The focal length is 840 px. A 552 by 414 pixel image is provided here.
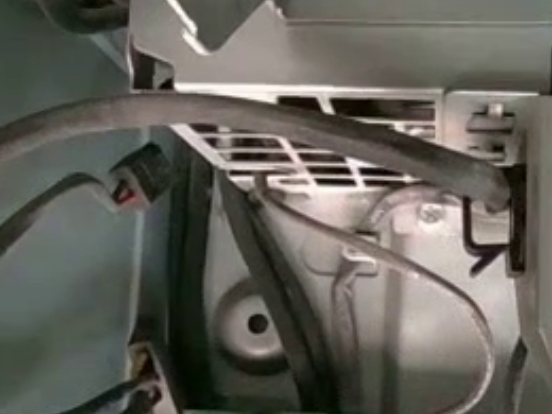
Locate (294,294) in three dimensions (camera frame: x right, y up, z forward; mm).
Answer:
(5, -24, 234)

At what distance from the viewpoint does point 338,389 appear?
9.00 inches

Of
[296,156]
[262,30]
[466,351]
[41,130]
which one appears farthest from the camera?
[466,351]

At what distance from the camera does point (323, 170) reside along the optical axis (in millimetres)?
213

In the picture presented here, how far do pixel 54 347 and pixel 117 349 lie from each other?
0.034 m

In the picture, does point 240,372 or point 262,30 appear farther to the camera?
point 240,372

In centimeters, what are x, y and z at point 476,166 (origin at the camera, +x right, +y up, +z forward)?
(3.3, 0.7, 13.6)

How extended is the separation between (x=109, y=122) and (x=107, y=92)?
0.266 ft

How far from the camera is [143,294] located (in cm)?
22.5

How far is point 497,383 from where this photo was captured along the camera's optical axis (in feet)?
0.726

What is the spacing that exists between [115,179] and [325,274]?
7.6cm

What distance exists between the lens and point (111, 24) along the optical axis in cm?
18.3

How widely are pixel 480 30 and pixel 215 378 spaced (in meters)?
0.134

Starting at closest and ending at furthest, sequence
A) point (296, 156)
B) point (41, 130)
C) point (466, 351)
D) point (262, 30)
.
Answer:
point (41, 130)
point (262, 30)
point (296, 156)
point (466, 351)

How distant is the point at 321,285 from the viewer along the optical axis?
0.237 m

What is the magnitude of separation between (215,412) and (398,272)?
6.2cm

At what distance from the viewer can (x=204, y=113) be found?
12.8 centimetres

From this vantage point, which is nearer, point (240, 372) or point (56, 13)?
point (56, 13)

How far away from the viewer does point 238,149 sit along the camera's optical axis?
0.196m

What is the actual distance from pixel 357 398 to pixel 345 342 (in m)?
0.016

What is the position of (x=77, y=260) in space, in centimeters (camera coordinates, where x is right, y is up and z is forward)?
(-4.2, -1.2, 18.9)

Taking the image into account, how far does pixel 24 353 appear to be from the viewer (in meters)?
0.165
